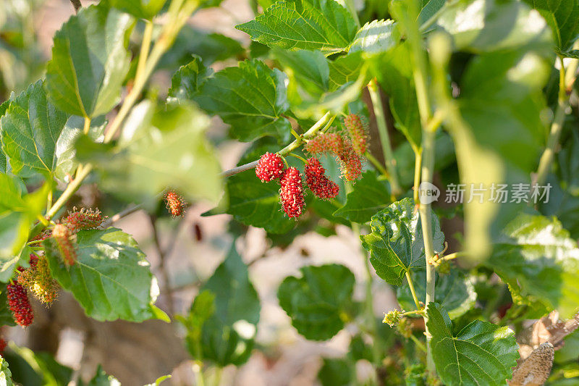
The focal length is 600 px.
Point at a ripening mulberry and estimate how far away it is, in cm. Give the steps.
Pixel: (292, 193)
Opposite edges: (289, 168), (294, 216)
Span in the image = √((294 - 289)² + (216 - 168)²) = 48 px
True span ≈ 2.2 cm
Distance = focal length · true span / span in the image = 600 · 2.2 / 48 = 27.5 cm
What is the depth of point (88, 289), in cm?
27.2
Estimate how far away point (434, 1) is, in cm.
27.4
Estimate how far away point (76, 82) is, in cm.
25.8
